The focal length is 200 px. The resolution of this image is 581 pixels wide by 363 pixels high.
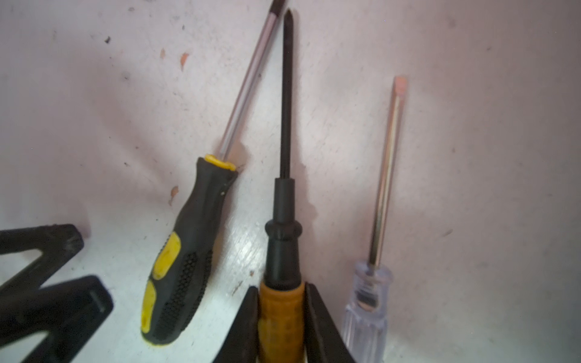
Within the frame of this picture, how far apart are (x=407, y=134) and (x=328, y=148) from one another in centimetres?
3.2

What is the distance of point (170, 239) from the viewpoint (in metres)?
0.09

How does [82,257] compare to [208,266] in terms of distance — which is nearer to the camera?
[208,266]

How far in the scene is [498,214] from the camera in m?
0.08

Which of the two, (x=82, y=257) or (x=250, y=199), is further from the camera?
(x=82, y=257)

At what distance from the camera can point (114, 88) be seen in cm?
11.0

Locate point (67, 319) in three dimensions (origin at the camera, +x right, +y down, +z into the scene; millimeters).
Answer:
(-68, 41, 65)

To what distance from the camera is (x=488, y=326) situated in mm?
83

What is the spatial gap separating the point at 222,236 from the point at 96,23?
12.8 cm

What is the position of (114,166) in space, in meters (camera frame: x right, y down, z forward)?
(-0.092, -0.007, 0.114)

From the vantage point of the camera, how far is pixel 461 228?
0.271 feet

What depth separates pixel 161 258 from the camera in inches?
3.52

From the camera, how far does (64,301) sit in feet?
0.21

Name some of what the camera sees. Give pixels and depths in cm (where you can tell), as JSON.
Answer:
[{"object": "orange-handled black-shafted screwdriver", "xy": [285, 220], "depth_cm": 8.5}, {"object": "stout black-and-yellow screwdriver", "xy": [188, 251], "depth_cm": 8.8}, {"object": "thin clear-handled screwdriver", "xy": [366, 301]}]

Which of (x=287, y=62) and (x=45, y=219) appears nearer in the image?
(x=287, y=62)

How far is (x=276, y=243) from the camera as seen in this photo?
0.09 metres
